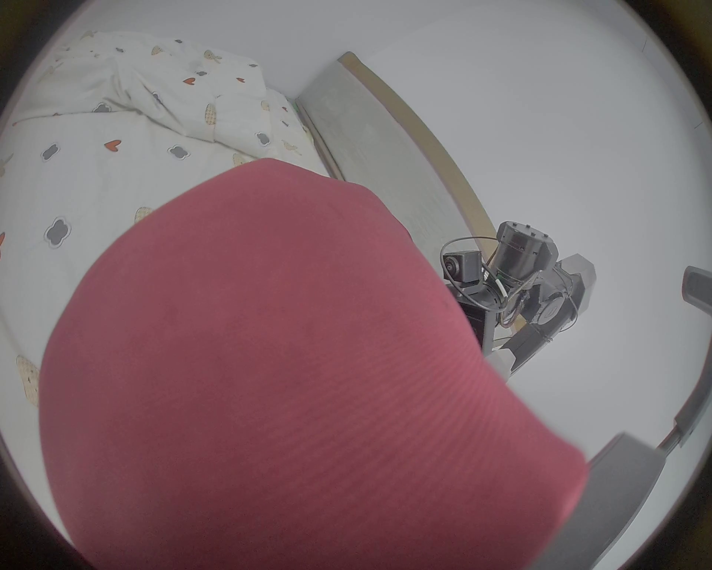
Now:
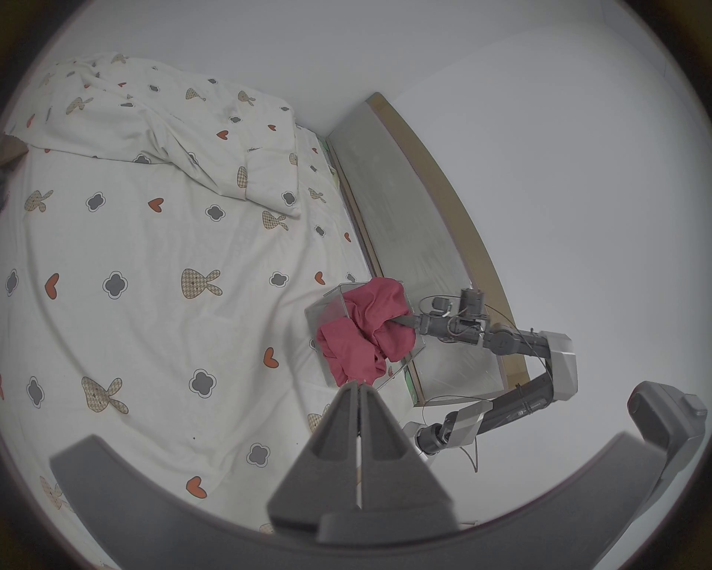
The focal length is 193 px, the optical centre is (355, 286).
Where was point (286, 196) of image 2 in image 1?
[260, 136]
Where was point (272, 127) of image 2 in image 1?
[240, 79]
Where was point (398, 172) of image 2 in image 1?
[377, 121]
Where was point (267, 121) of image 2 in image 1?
[235, 75]
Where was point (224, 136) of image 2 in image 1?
[190, 82]
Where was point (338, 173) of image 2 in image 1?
[311, 131]
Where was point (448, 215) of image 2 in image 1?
[435, 159]
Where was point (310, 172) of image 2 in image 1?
[282, 126]
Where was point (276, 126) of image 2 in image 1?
[245, 79]
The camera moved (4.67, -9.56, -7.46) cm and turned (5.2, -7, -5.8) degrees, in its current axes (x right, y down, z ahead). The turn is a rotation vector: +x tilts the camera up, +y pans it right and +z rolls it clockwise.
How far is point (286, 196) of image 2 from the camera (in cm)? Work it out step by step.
Same point in image 1: (260, 136)
Lens distortion: too large to triangulate
Estimated depth: about 49.7 cm
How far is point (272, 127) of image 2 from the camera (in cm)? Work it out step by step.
Same point in image 1: (240, 79)
Lens distortion: too large to triangulate
Estimated depth: about 55.3 cm
